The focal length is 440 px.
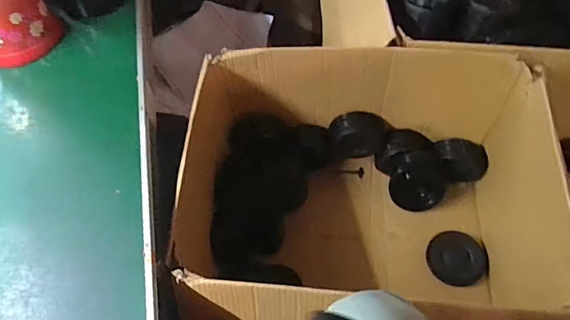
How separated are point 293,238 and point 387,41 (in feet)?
1.451

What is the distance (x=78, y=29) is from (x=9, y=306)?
53.2 cm

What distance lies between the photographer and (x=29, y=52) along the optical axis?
799 mm

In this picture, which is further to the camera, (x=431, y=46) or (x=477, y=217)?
(x=477, y=217)

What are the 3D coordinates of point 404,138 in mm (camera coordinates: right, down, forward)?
(270, -48, 1000)

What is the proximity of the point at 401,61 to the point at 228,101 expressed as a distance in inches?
13.90

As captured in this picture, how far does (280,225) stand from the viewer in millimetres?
947

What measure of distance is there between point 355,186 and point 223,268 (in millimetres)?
358

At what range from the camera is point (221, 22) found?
50.62 inches

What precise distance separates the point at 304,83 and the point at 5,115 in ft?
1.773

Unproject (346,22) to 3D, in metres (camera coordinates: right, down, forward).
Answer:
(0.143, -0.319, 1.042)

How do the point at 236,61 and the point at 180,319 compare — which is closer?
the point at 180,319

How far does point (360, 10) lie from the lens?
991 mm

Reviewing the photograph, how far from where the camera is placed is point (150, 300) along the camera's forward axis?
0.572 metres

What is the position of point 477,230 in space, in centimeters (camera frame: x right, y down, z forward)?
(44.3, 16.2, 100.5)

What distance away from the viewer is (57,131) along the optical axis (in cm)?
73.1

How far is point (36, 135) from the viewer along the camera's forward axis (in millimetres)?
729

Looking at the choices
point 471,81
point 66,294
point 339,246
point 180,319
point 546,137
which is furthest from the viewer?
point 339,246

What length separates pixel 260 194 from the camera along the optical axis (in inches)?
37.61

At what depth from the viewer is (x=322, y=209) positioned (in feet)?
3.281

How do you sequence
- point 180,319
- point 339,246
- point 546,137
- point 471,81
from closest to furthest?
point 180,319
point 546,137
point 471,81
point 339,246

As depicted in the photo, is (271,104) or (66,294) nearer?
(66,294)

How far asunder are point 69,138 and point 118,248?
0.737 feet
